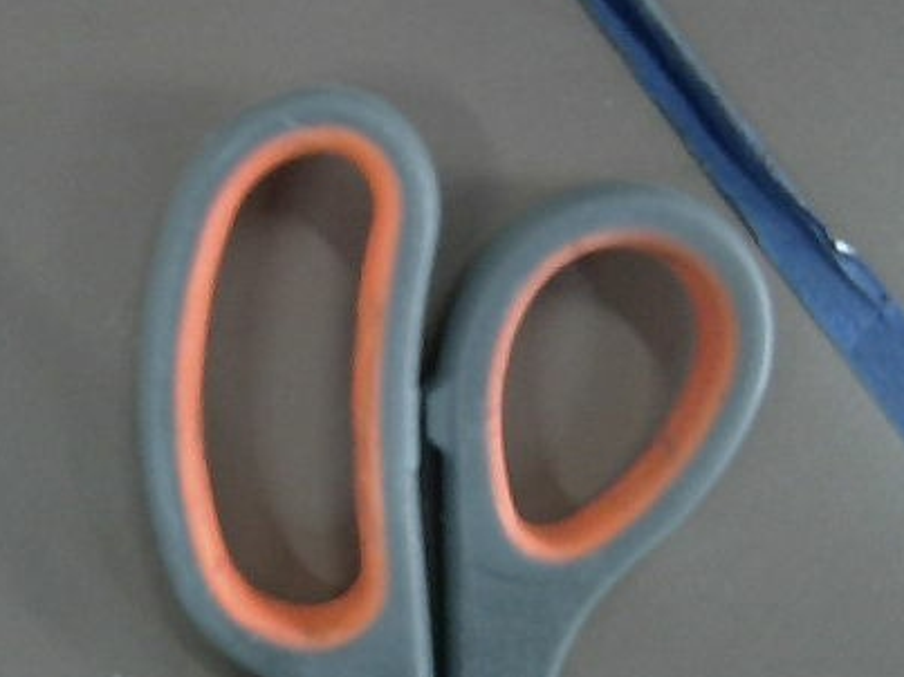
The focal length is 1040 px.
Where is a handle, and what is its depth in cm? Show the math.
Position in the image: (351, 655)
Edges: (147, 481), (416, 479)
Apparent size = sqrt((416 - 147)**2 + (481 - 479)**2) = 269 px
True size ~ 3.4 cm
Depth = focal length * true size / apparent size = 1040 * 3.4 / 269 = 13.1 cm
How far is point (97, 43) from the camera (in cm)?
12.4
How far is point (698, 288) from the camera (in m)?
0.134
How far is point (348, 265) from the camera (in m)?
0.132
